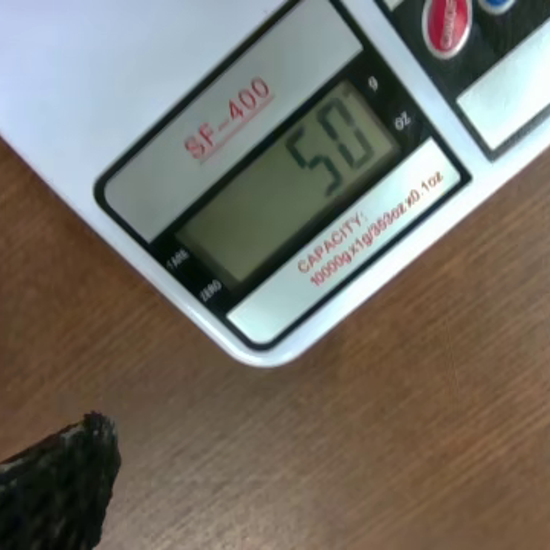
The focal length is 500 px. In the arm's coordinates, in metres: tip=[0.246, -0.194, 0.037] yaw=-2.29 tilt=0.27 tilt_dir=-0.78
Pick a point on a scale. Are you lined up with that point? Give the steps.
Scale: at (271, 138)
Where the gripper would land: (342, 364)
Gap right in the picture ~ -0.017 m
Gap up in the picture ~ 0.060 m
Picture right, in the arm's axes = (cos(yaw), sin(yaw)) = (cos(-2.29), sin(-2.29)) = (-0.659, -0.752)
Picture up, in the arm's axes = (-sin(yaw), cos(yaw)) = (0.752, -0.659)
Move = gap right * picture right + gap up * picture up = -0.017 * (-0.659, -0.752) + 0.060 * (0.752, -0.659) = (0.056, -0.027) m
Goal = tip + move = (0.246, -0.194) + (0.056, -0.027) = (0.302, -0.221) m
Length of the move = sqrt(0.056**2 + (-0.027)**2) = 0.062 m
Lined up (within 0.02 m)? 0.062 >= 0.02, so no
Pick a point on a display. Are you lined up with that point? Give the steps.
Display: at (324, 158)
Where the gripper would land: (342, 364)
Gap right in the picture ~ -0.004 m
Gap up in the picture ~ 0.056 m
Picture right, in the arm's axes = (cos(yaw), sin(yaw)) = (cos(-2.29), sin(-2.29)) = (-0.659, -0.752)
Picture up, in the arm's axes = (-sin(yaw), cos(yaw)) = (0.752, -0.659)
Move = gap right * picture right + gap up * picture up = -0.004 * (-0.659, -0.752) + 0.056 * (0.752, -0.659) = (0.045, -0.034) m
Goal = tip + move = (0.246, -0.194) + (0.045, -0.034) = (0.291, -0.228) m
Length of the move = sqrt(0.045**2 + (-0.034)**2) = 0.056 m
Lined up (within 0.02 m)? 0.056 >= 0.02, so no
